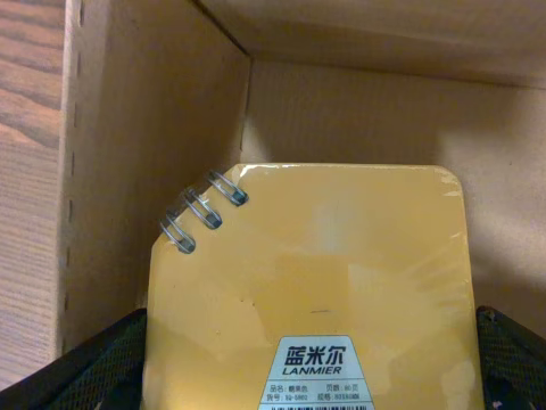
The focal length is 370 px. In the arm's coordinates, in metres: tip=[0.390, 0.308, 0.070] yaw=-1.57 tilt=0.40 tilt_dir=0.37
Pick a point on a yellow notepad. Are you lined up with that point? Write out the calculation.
Yellow notepad: at (309, 311)
Going straight down, the gripper lands at: (307, 339)
Offset right in the image ≈ 0.002 m
Offset up in the image ≈ 0.011 m
Image right, in the arm's axes = (cos(yaw), sin(yaw)) = (cos(-1.57), sin(-1.57)) = (0.001, -1.000)
Image up, in the arm's axes = (-sin(yaw), cos(yaw)) = (1.000, 0.001)
Move = offset right × image right + offset up × image up = 0.002 × (0.001, -1.000) + 0.011 × (1.000, 0.001) = (0.011, -0.002) m
New position = tip + move = (0.390, 0.308) + (0.011, -0.002) = (0.401, 0.306) m
Length of the move = √(0.011² + (-0.002)²) = 0.011 m
Lined up (within 0.02 m)? 0.011 < 0.02, so yes
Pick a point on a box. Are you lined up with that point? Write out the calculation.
Box: at (512, 91)
Going straight down, the gripper lands at: (307, 339)
Offset right in the image ≈ 0.074 m
Offset up in the image ≈ 0.079 m
Image right, in the arm's axes = (cos(yaw), sin(yaw)) = (cos(-1.57), sin(-1.57)) = (0.001, -1.000)
Image up, in the arm's axes = (-sin(yaw), cos(yaw)) = (1.000, 0.001)
Move = offset right × image right + offset up × image up = 0.074 × (0.001, -1.000) + 0.079 × (1.000, 0.001) = (0.079, -0.074) m
New position = tip + move = (0.390, 0.308) + (0.079, -0.074) = (0.469, 0.234) m
Length of the move = √(0.079² + (-0.074)²) = 0.108 m
Lined up (within 0.02 m)? 0.108 ≥ 0.02, so no
